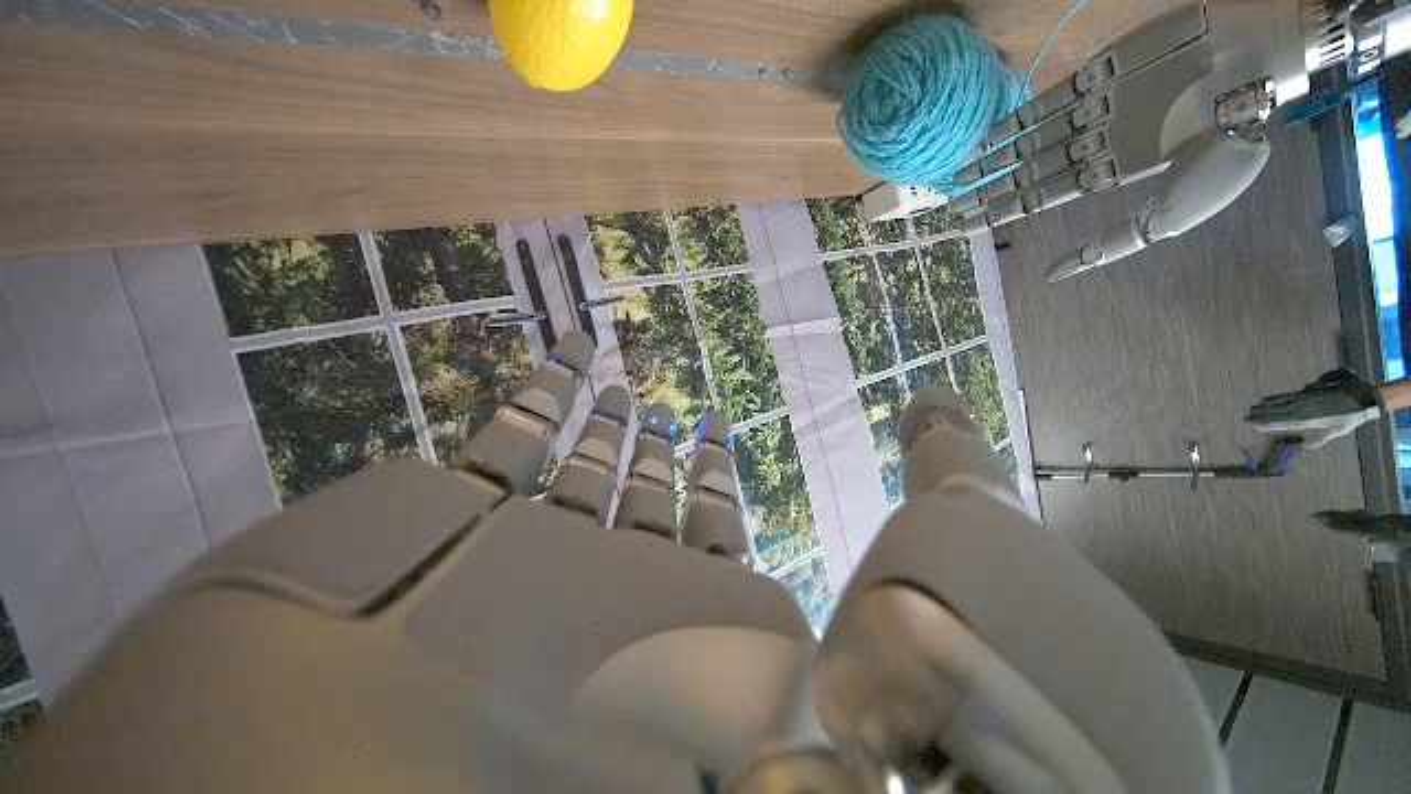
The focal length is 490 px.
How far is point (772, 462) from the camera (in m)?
0.697
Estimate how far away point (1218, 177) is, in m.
0.306
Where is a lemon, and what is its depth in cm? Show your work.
Location: (561, 36)
Endpoints: (499, 45), (620, 45)
Size in the image = 620 - 499 = 121 px
Actual size ≈ 5.5 cm
Distance from the camera = focal length · actual size / size in the image = 490 · 5.5 / 121 = 22.3 cm
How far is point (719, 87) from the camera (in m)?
0.393
